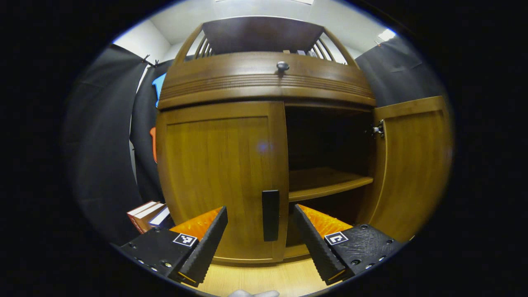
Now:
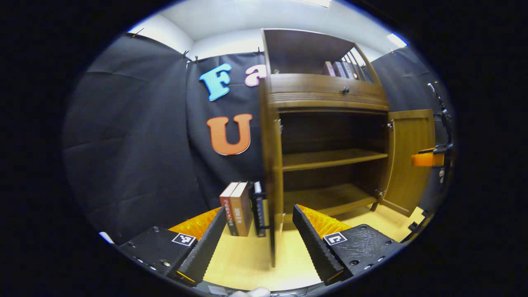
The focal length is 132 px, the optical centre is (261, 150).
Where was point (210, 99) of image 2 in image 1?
[156, 105]
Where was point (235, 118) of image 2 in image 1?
hidden
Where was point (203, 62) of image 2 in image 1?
[161, 65]
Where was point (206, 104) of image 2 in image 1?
[152, 111]
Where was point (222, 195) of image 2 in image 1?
[129, 214]
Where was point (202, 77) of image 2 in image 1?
[154, 82]
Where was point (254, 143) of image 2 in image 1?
hidden
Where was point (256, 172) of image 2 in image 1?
hidden
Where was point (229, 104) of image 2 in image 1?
hidden
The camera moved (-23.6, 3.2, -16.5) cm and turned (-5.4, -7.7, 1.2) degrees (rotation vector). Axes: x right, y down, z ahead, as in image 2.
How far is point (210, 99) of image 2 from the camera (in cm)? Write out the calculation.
In image 1: (156, 105)
Lens distortion: too large to triangulate
Depth ≈ 81.4 cm
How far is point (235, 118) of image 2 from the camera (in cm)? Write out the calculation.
In image 1: hidden, so can't triangulate
Depth ≈ 83.6 cm
